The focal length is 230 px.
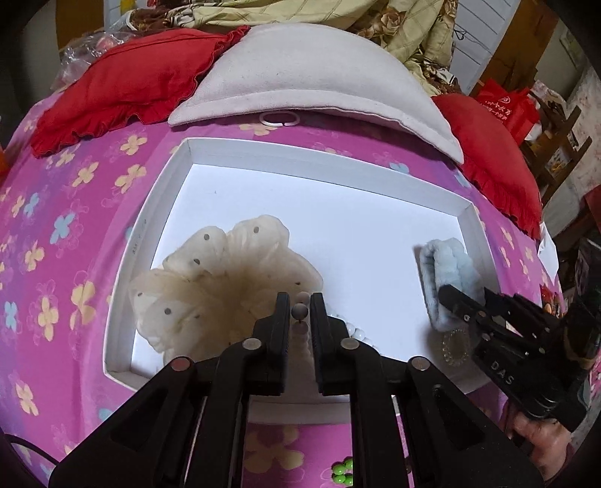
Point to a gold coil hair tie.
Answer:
[456, 347]

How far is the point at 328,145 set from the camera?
26.2 centimetres

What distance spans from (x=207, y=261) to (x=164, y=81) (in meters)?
0.278

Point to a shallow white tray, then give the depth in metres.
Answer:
(323, 154), 0.202 metres

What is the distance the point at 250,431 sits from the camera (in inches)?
4.60

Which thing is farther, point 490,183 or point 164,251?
point 490,183

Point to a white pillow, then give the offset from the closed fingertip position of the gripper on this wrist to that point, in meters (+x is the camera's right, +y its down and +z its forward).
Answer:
(312, 75), offset (0.018, -0.235, 0.088)

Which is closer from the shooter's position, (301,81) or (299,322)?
(299,322)

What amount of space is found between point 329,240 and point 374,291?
0.188 ft

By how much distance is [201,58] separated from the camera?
0.218 meters

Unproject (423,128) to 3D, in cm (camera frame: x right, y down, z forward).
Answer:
(17.5, -16.3, 25.7)

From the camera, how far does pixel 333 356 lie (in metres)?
0.075

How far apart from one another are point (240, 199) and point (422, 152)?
0.289 meters

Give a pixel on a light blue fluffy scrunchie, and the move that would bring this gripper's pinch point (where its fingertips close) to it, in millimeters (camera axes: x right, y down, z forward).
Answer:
[447, 270], offset (128, -13, 36)

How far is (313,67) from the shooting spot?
0.216 meters

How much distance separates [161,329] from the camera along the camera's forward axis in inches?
4.09

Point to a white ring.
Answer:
(280, 119)

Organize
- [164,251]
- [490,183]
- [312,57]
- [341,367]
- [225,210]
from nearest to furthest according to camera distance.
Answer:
1. [341,367]
2. [164,251]
3. [225,210]
4. [312,57]
5. [490,183]

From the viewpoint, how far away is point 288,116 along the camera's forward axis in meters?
0.273

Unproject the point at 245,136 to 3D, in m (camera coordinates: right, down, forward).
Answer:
(-0.060, -0.127, 0.243)

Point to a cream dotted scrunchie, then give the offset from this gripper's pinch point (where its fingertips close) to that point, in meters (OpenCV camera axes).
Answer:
(225,278), offset (-0.043, -0.015, 0.004)

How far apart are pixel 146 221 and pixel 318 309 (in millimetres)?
139

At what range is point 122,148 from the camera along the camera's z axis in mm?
205
